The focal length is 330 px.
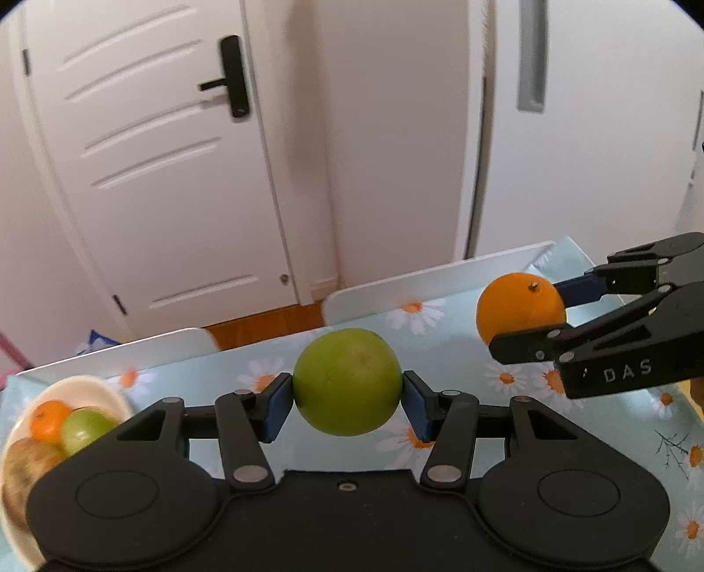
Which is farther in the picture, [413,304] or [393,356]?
[413,304]

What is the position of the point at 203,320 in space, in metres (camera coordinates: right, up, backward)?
(-0.630, -0.067, -1.333)

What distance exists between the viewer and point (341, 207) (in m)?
0.990

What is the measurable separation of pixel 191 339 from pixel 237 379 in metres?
0.055

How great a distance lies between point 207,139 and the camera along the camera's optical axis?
2.836ft

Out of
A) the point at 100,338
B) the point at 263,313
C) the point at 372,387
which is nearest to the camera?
the point at 372,387

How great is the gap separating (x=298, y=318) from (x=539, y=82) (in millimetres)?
1238

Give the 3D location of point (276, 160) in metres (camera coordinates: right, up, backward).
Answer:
(-0.233, 0.473, -0.982)

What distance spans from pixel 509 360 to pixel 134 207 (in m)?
1.176

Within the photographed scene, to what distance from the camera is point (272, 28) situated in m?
0.683

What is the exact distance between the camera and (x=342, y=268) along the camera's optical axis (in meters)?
1.249

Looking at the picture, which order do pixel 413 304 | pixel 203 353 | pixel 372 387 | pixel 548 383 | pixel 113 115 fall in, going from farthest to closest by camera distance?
1. pixel 113 115
2. pixel 413 304
3. pixel 203 353
4. pixel 548 383
5. pixel 372 387

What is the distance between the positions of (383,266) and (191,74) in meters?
0.805

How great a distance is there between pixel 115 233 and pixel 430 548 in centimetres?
128.0

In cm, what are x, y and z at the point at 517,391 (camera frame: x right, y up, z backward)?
(13.8, -7.0, -23.6)

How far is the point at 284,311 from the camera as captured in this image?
1.412 metres

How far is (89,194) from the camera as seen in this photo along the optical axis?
819mm

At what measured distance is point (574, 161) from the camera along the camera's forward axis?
340 millimetres

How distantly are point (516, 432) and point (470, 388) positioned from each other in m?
0.182

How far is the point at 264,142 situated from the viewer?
0.931 meters

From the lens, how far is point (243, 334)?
1.332 metres

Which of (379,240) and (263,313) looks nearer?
(379,240)

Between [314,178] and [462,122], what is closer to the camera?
[462,122]
